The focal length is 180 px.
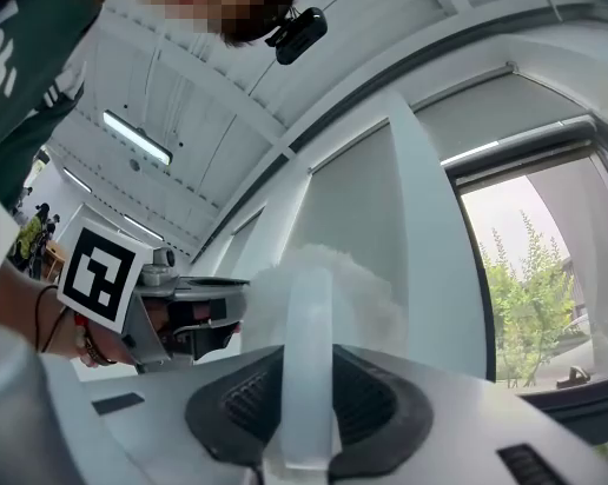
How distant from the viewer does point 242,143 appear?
5.663 ft

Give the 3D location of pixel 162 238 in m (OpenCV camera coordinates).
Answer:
(-3.213, -0.130, 3.495)

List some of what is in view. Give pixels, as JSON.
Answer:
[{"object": "pale handle", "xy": [305, 353]}]

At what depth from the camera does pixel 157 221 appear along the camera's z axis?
332.4 cm

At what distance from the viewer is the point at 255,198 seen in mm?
2070

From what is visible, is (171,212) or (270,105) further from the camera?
(171,212)

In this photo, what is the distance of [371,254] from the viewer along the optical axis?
54.8cm

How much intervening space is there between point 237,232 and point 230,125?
1410 mm

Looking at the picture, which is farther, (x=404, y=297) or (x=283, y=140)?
(x=283, y=140)

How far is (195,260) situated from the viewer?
441.7 cm

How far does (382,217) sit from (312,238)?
0.38 m

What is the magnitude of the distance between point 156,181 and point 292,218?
2442 millimetres

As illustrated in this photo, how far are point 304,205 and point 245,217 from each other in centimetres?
125.6

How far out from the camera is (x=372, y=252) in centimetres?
55.2

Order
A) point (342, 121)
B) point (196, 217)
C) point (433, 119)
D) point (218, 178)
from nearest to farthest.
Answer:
point (433, 119) → point (342, 121) → point (218, 178) → point (196, 217)

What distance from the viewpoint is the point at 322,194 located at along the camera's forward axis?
109.8cm

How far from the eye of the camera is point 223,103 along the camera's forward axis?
1.21 metres

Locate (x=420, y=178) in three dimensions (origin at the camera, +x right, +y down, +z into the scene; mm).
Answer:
(240, -138, 322)
